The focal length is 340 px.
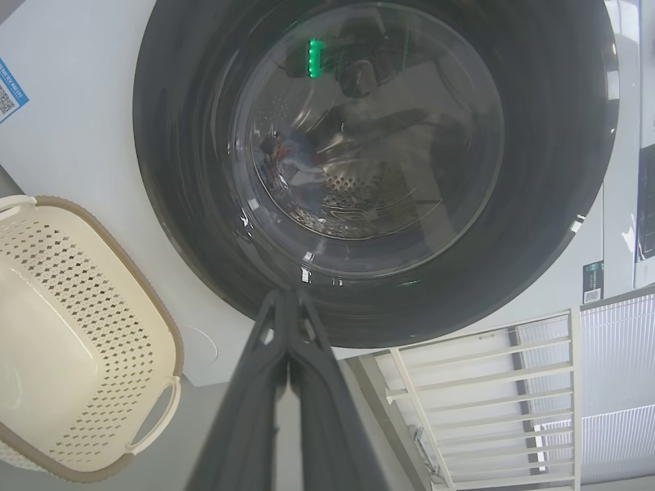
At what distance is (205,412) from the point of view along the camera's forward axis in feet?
2.133

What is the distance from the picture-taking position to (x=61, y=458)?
33.9cm

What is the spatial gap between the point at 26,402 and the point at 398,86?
582 millimetres

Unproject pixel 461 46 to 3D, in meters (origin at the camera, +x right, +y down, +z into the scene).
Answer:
(0.130, -0.193, 0.322)

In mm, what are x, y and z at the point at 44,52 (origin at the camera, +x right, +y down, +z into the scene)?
(-322, -222, 330)

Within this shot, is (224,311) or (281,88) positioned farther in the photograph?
(224,311)

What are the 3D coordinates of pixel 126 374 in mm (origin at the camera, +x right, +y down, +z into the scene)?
(-291, 189, 454)

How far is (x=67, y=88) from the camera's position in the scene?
350mm

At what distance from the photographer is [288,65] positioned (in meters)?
0.342

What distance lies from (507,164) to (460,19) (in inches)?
5.75

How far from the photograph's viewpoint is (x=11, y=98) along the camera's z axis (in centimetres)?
35.8

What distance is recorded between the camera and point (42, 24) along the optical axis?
315 millimetres

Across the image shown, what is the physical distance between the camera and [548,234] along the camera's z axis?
0.360m

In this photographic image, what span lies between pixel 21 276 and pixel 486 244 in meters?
0.601

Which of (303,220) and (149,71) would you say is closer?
(149,71)

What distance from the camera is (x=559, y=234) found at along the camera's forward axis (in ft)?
1.175

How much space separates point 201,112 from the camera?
335 millimetres

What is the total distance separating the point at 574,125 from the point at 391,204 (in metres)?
0.190

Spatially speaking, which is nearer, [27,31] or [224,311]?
[27,31]

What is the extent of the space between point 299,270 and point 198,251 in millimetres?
132

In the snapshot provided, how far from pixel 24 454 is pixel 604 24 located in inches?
24.32
